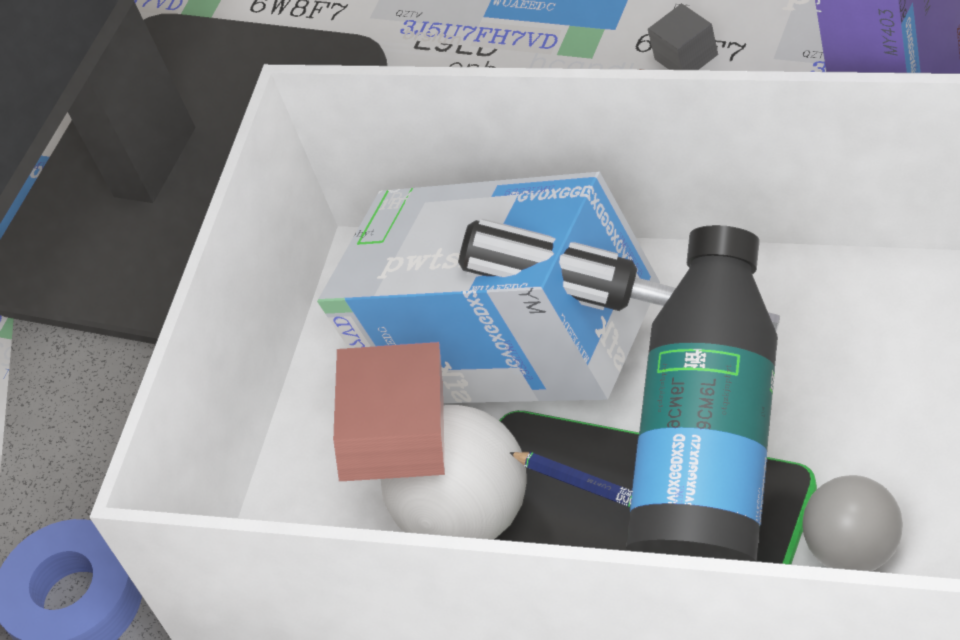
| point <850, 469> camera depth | 1014 mm |
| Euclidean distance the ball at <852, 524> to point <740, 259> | 122 mm |
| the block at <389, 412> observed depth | 961 mm |
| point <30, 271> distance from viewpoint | 1198 mm |
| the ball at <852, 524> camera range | 950 mm |
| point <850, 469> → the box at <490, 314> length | 177 mm |
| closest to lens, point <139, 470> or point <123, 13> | point <139, 470> |
